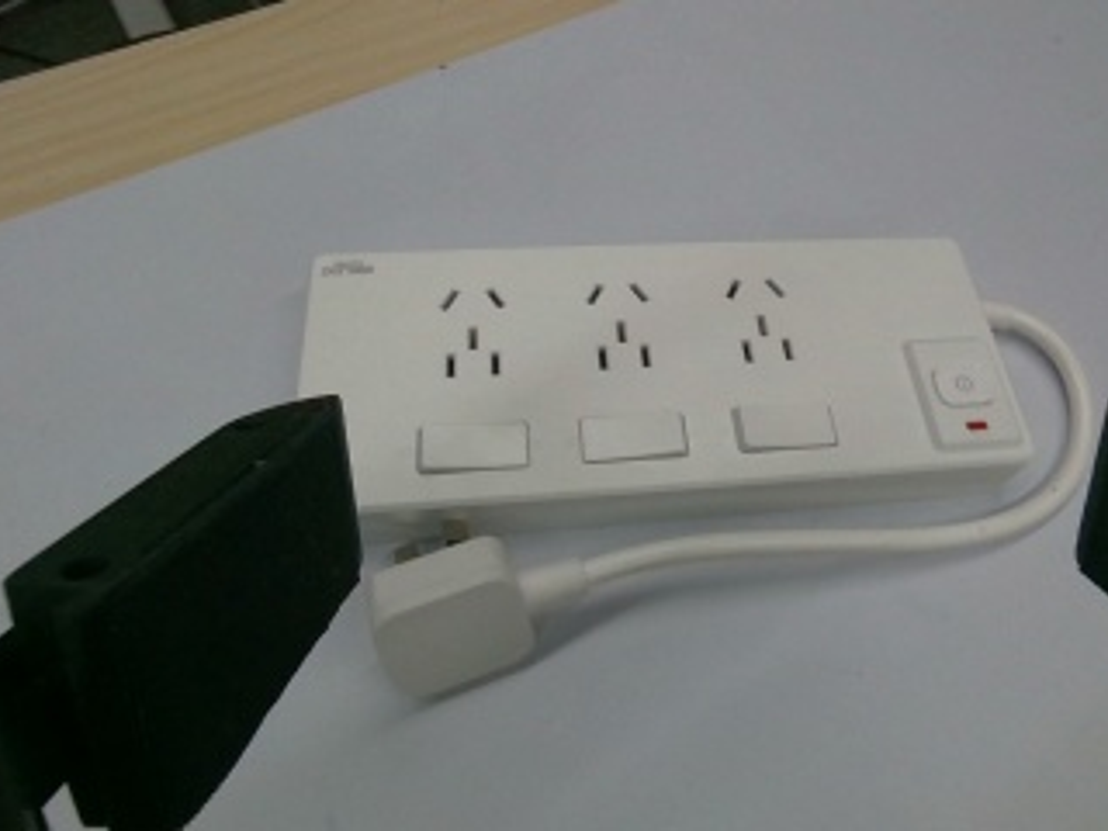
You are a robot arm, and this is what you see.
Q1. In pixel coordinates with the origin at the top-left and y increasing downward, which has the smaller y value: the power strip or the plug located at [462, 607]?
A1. The power strip.

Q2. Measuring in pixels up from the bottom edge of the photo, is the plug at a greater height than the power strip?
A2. No.

